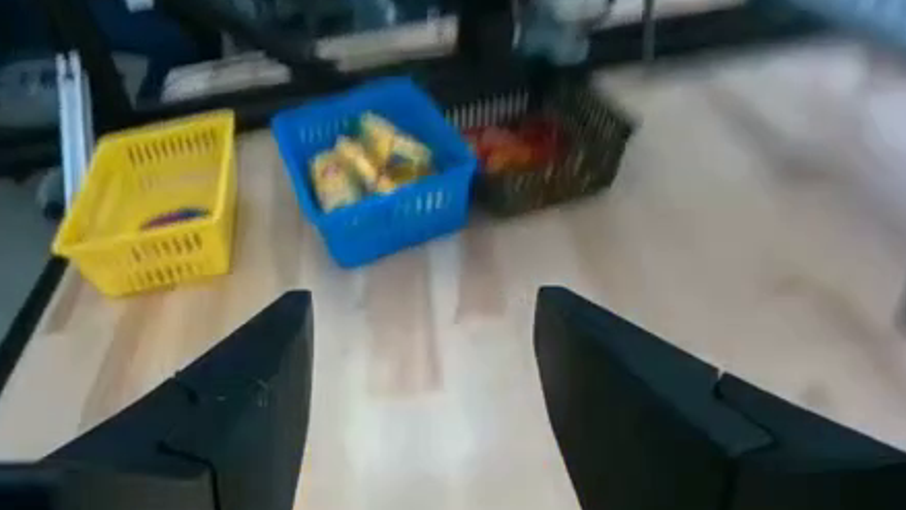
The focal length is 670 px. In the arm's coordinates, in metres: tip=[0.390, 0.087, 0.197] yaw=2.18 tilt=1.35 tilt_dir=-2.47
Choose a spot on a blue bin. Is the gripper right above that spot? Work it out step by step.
Blue bin: at (403, 217)
Where the gripper would land: below the image
Offset right in the image ≈ -0.033 m
Offset up in the image ≈ 0.279 m
Image right, in the arm's axes = (cos(yaw), sin(yaw)) = (cos(2.18), sin(2.18)) = (-0.572, 0.820)
Image up, in the arm's axes = (-sin(yaw), cos(yaw)) = (-0.820, -0.572)
Move = offset right × image right + offset up × image up = -0.033 × (-0.572, 0.820) + 0.279 × (-0.820, -0.572) = (-0.210, -0.187) m
New position = tip + move = (0.390, 0.087) + (-0.210, -0.187) = (0.180, -0.100) m
Distance to move = √((-0.210)² + (-0.187)²) = 0.281 m
Lined up (within 0.02 m)? 0.281 ≥ 0.02, so no
